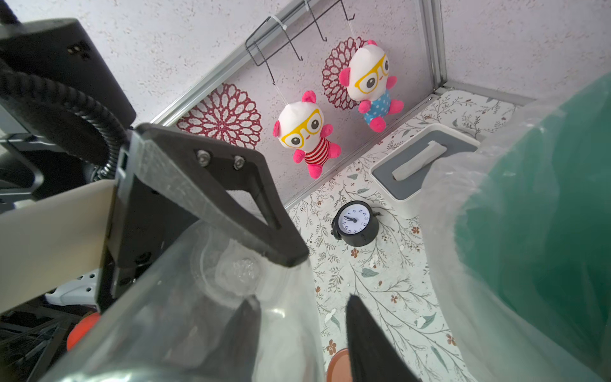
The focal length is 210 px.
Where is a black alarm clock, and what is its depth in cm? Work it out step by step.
Position in the image: (355, 224)
Endpoints: (337, 213), (377, 233)
Apparent size = √((377 - 337)² + (233 - 213)²) = 45 px
Real size ≈ 9.3 cm
Distance from the camera = focal length · real size / apparent size = 210 · 9.3 / 45 = 43.4 cm
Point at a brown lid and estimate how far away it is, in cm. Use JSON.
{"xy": [336, 369], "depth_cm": 33.3}
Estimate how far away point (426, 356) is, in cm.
30.2
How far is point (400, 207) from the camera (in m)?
0.42
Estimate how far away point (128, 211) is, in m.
0.10
